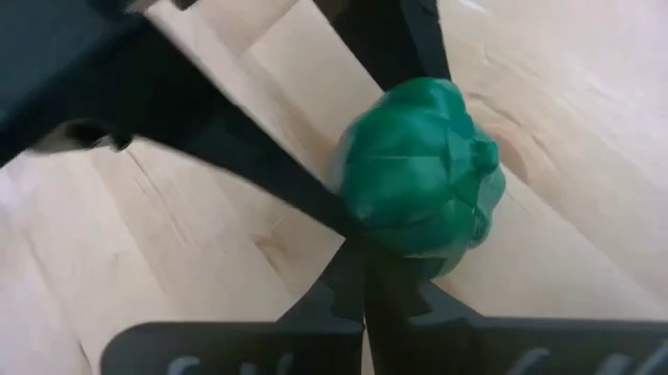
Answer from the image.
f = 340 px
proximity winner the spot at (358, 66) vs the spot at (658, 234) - the spot at (658, 234)
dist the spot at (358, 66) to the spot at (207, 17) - 94 mm
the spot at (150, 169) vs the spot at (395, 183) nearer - the spot at (395, 183)
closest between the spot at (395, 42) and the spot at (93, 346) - the spot at (395, 42)
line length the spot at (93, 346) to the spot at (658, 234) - 224 mm
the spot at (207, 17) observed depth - 180 mm
